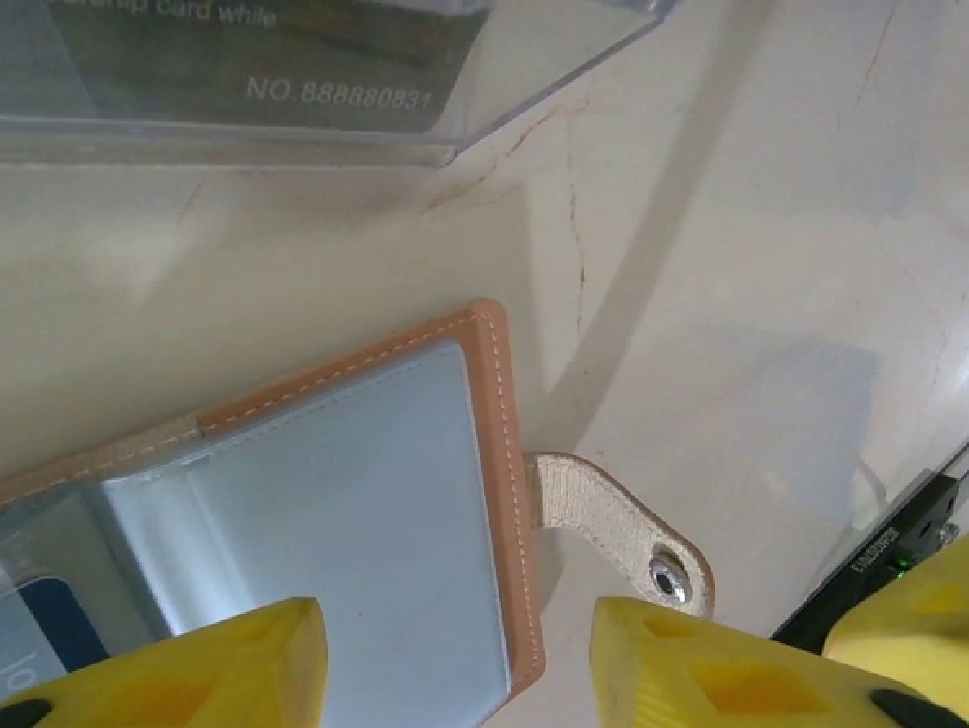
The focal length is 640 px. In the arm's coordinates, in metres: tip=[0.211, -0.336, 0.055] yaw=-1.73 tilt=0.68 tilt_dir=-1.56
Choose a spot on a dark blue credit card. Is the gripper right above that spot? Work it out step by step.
Dark blue credit card: pixel (66, 616)
Going straight down, the gripper lands at: (361, 547)
Error right in the picture ≈ -0.046 m
Error up in the picture ≈ 0.009 m, ignoring height (the point only appears below the landing spot because of the viewpoint)
Picture right, in the arm's axes = (cos(yaw), sin(yaw)) = (cos(-1.73), sin(-1.73)) = (-0.159, -0.987)
Picture up, in the arm's axes = (-sin(yaw), cos(yaw)) = (0.987, -0.159)
Move = error right × picture right + error up × picture up = -0.046 × (-0.159, -0.987) + 0.009 × (0.987, -0.159) = (0.016, 0.044) m
New position = tip + move = (0.211, -0.336) + (0.016, 0.044) = (0.227, -0.292) m
Distance to move = √(0.016² + 0.044²) = 0.047 m
Lined up (within 0.02 m)? 0.047 ≥ 0.02, so no
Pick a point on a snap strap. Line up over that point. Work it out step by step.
Snap strap: pixel (643, 549)
Going straight down, the gripper lands at: (361, 547)
Error right in the picture ≈ 0.047 m
Error up in the picture ≈ -0.008 m
Picture right, in the arm's axes = (cos(yaw), sin(yaw)) = (cos(-1.73), sin(-1.73)) = (-0.159, -0.987)
Picture up, in the arm's axes = (-sin(yaw), cos(yaw)) = (0.987, -0.159)
Move = error right × picture right + error up × picture up = 0.047 × (-0.159, -0.987) + (-0.008) × (0.987, -0.159) = (-0.015, -0.045) m
New position = tip + move = (0.211, -0.336) + (-0.015, -0.045) = (0.196, -0.381) m
Distance to move = √((-0.015)² + (-0.045)²) = 0.047 m
Lined up before the move (within 0.02 m)? 0.047 ≥ 0.02, so no
